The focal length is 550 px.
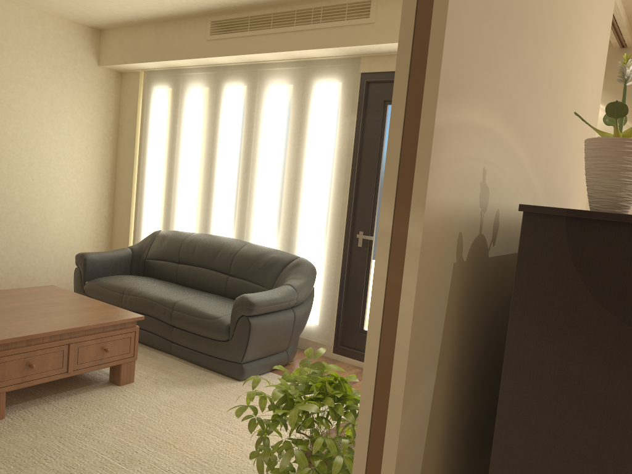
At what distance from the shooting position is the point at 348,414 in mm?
1636

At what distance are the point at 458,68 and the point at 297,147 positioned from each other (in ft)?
12.4

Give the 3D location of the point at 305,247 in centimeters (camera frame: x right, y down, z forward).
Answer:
(-10, 10, 494)

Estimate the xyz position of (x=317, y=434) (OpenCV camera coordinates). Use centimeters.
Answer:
(0, 57, 158)

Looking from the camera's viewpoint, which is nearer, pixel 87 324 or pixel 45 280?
pixel 87 324

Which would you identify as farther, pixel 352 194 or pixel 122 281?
pixel 122 281

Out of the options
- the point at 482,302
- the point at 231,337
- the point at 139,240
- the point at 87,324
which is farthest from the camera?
the point at 139,240

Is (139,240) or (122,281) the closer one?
(122,281)

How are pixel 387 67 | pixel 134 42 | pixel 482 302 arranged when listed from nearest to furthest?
pixel 482 302
pixel 387 67
pixel 134 42

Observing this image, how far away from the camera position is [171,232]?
5.56 m

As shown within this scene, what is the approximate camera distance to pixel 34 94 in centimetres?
568

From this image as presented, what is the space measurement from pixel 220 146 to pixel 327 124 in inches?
51.6

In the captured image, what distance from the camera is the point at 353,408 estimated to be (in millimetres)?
1658

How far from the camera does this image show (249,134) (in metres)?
5.30

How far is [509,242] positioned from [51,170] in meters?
5.49

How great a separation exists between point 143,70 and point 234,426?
441 centimetres

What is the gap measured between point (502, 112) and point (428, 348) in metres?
0.70

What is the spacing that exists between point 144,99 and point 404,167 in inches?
220

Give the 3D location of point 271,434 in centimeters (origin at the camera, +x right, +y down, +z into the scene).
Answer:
(-26, 117, 325)

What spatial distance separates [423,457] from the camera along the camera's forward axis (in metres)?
1.39

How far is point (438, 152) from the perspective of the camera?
1.22 m

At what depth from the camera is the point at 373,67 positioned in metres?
4.50

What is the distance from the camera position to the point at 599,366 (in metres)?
1.23
